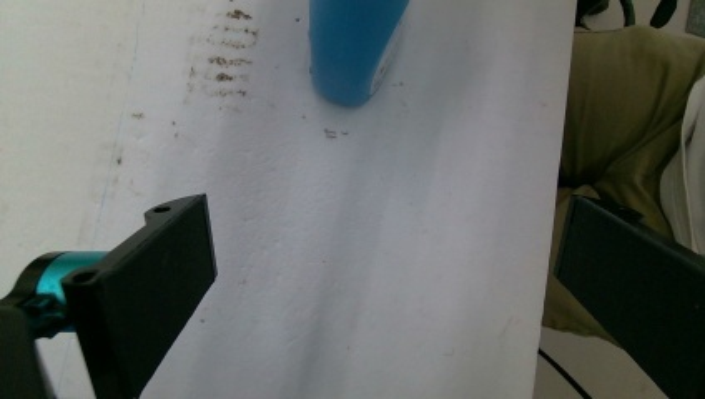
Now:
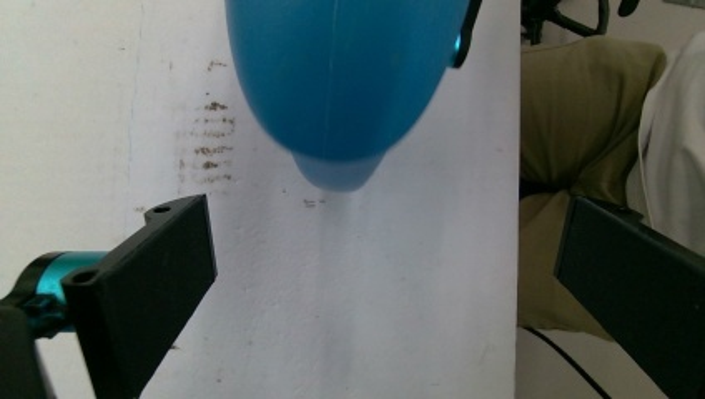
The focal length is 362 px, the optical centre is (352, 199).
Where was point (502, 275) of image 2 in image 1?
[535, 241]
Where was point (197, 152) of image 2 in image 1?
[211, 61]
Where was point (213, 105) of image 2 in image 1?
[236, 13]
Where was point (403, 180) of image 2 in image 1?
[436, 122]
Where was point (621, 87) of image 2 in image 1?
[664, 76]
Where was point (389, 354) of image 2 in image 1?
[401, 314]
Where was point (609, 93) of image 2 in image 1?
[651, 82]
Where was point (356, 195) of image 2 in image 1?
[383, 132]
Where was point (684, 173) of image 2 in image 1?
out of view
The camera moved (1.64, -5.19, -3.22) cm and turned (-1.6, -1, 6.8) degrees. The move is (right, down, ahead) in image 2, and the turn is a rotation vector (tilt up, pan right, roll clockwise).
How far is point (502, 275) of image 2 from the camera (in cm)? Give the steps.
Same point in image 1: (535, 241)
Lens distortion: small
With the camera's turn undone = (535, 241) rotated by (1.6, 1, -6.8) degrees = (546, 209)
Disparity in y = 209 − 275 = -66 px
Pixels from centre = 209 − 199 = 10 px
Depth = (focal length × move down − pixels from centre × move ahead) ÷ disparity = (362 × (-5.19) − 10 × (-3.22)) ÷ (-66) = (-1878.78 − (-32.2)) ÷ (-66) = -1846.58 ÷ (-66) = 28.0 cm
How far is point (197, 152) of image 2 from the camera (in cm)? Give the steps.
Same point in image 1: (211, 61)
Lens distortion: small
With the camera's turn undone = (211, 61) rotated by (1.6, 1, -6.8) degrees = (201, 68)
Disparity in y = 68 − 152 = -84 px
Pixels from centre = 68 − 199 = -131 px
Depth = (focal length × move down − pixels from centre × move ahead) ÷ disparity = (362 × (-5.19) − (-131) × (-3.22)) ÷ (-84) = (-1878.78 − 421.82) ÷ (-84) = -2300.6 ÷ (-84) = 27.4 cm
